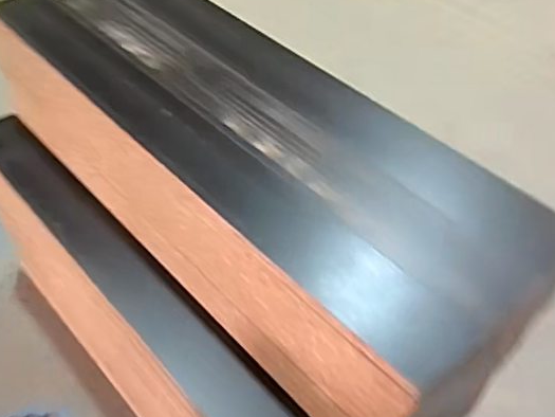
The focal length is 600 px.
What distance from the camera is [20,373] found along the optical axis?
3.197 ft

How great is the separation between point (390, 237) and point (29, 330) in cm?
71.7

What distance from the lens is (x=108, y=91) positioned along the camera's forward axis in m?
0.711

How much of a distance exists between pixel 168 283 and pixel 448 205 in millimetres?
357

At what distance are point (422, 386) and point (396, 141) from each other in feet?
0.887

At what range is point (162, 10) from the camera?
2.856ft

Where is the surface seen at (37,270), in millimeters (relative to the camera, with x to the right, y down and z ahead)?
(-424, 108, 1004)

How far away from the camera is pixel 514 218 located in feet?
2.134

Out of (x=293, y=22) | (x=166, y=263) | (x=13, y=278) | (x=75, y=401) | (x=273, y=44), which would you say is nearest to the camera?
(x=166, y=263)

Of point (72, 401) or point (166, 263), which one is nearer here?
point (166, 263)

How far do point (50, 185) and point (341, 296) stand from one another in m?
0.466

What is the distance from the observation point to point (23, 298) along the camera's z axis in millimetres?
1074

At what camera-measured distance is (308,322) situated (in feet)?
1.854

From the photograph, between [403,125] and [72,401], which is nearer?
[403,125]

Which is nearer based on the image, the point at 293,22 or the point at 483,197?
the point at 483,197

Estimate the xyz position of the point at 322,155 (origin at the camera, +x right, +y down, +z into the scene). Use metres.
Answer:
(0.047, -0.057, 0.680)

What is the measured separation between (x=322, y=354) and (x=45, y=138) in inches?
22.02

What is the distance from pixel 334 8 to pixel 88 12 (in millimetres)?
1708

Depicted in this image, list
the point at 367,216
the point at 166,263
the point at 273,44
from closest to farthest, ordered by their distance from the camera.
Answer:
1. the point at 367,216
2. the point at 166,263
3. the point at 273,44

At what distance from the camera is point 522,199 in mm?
652

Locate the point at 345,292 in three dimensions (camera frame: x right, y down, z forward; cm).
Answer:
(7.2, 9.2, 65.4)

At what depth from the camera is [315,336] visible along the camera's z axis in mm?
565

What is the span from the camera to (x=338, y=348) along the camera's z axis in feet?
1.777
